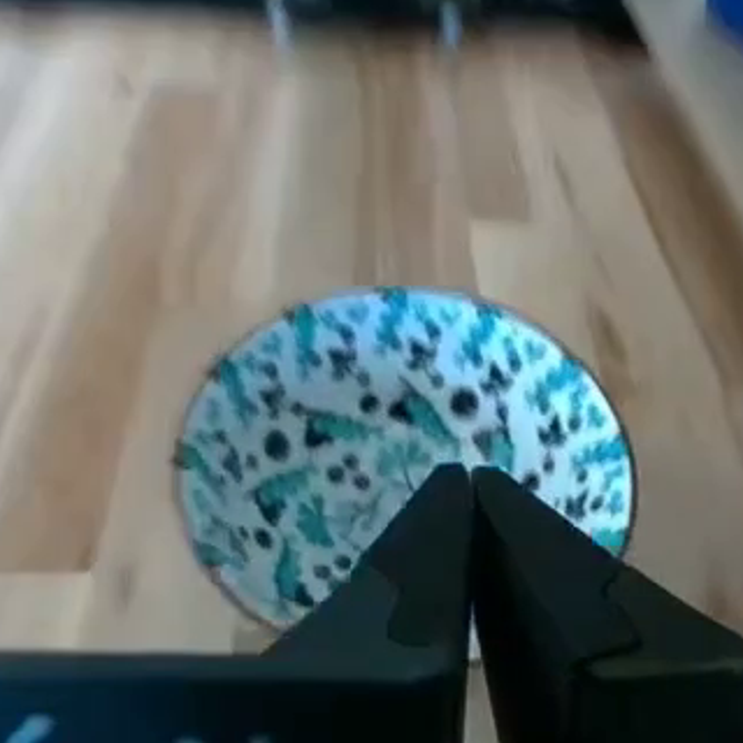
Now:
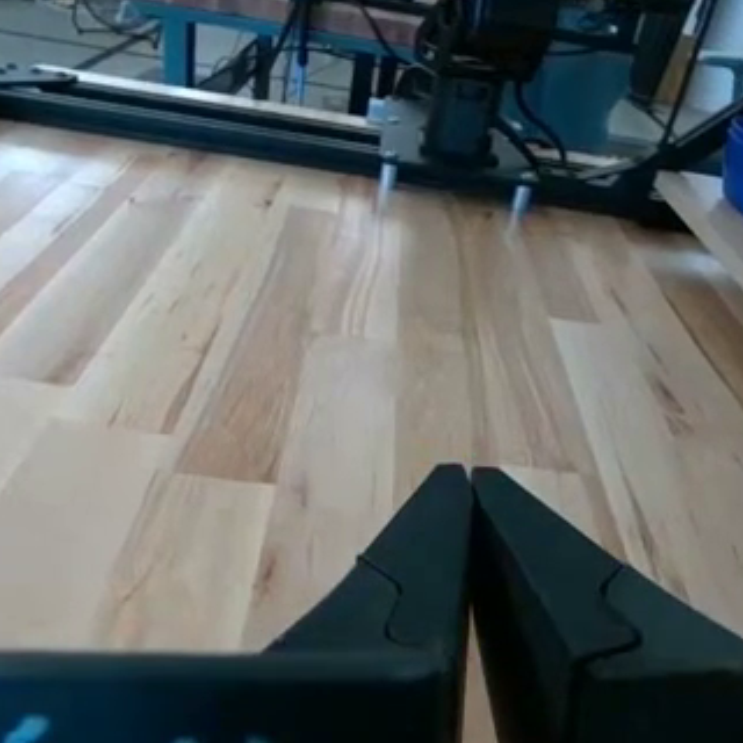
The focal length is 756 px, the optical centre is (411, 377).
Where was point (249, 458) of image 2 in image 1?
[65, 532]
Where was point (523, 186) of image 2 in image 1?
[451, 4]
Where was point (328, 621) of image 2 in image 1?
on the gripper
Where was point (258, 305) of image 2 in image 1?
[95, 268]
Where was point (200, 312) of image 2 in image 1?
[20, 293]
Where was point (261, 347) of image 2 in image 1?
[93, 340]
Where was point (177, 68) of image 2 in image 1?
out of view
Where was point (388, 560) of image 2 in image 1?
on the gripper
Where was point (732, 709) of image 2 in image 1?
on the gripper
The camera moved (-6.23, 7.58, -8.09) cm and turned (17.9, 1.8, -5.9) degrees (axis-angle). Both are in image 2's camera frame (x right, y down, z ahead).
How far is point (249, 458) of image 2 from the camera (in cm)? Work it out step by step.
In image 1: (65, 532)
Lens distortion: small
With the camera's turn undone = (65, 532) rotated by (-17.9, -1.8, 5.9) degrees = (-37, 764)
Disparity in y = 764 - 458 = 306 px
Pixels from centre = 764 - 377 = 387 px
Depth = (focal length * move down - pixels from centre * move ahead) / disparity = (756 * 7.58 - 387 * (-8.09)) / 306 = (5730.48 - (-3130.83)) / 306 = 8861.31 / 306 = 29.0 cm
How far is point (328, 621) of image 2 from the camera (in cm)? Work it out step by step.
In image 1: it moves with the camera, so can't triangulate
Depth ≈ 6.2 cm
